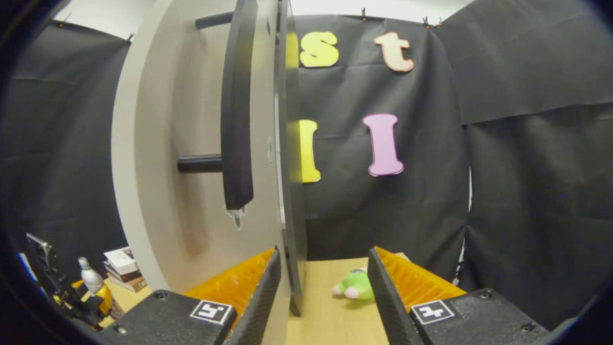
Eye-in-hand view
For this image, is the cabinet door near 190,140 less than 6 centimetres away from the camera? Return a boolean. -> false
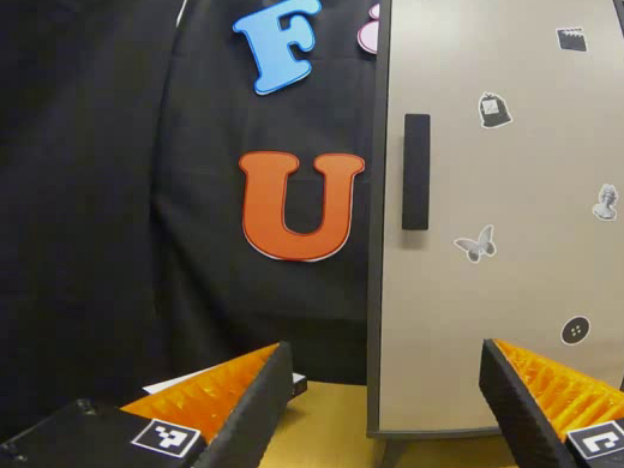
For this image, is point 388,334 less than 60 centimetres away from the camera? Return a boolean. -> true
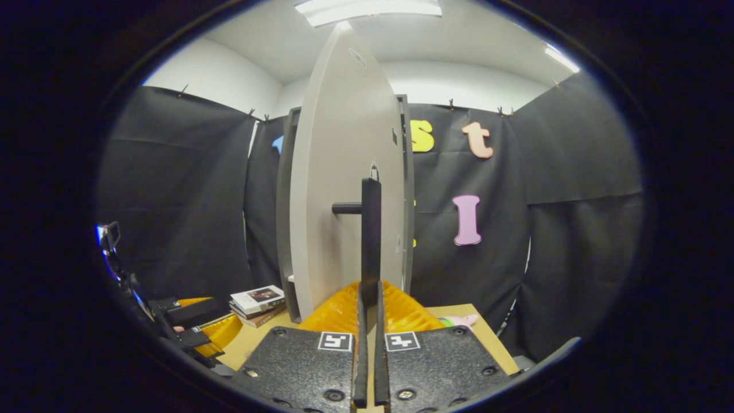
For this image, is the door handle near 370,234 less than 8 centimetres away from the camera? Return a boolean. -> false
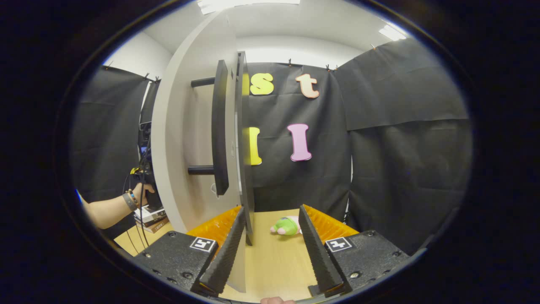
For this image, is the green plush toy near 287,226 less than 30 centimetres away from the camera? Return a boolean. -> false
